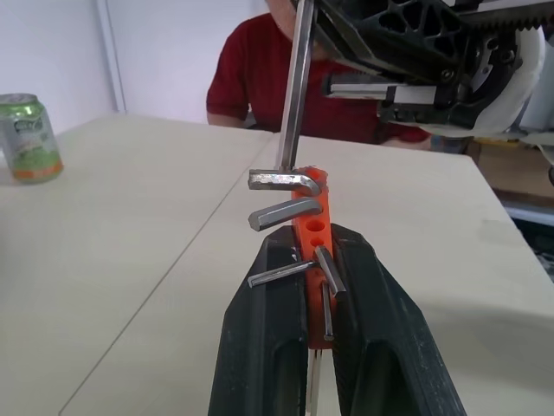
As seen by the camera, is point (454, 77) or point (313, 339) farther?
point (454, 77)

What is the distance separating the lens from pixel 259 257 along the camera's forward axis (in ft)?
0.245

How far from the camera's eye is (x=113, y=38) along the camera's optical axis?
882 millimetres

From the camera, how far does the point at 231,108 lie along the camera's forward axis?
0.948 metres

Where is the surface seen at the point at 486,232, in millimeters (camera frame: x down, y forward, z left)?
(28, 425, -260)

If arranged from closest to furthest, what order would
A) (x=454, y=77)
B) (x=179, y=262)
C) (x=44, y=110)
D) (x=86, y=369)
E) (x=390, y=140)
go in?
1. (x=454, y=77)
2. (x=86, y=369)
3. (x=179, y=262)
4. (x=44, y=110)
5. (x=390, y=140)

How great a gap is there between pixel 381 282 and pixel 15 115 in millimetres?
508

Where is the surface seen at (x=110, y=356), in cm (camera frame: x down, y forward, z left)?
(10.9, 25.2, 12.5)

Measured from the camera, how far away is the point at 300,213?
7.8cm

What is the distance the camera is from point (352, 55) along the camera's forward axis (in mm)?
101

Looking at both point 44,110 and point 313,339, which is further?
point 44,110

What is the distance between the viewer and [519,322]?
298 millimetres

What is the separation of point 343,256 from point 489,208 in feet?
1.618

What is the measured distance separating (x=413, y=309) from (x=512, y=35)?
116 mm

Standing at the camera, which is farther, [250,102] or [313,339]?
[250,102]

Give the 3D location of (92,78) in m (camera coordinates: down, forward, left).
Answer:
(-0.335, 0.861, 0.474)

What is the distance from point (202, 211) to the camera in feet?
1.406

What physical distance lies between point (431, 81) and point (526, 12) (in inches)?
1.29

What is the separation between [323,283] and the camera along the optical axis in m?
0.071

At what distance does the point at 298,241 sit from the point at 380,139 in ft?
2.627

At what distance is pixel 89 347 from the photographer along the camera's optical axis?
0.845ft

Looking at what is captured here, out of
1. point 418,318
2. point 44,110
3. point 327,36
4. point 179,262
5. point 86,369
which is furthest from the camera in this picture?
point 44,110

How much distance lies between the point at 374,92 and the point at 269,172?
0.313 feet
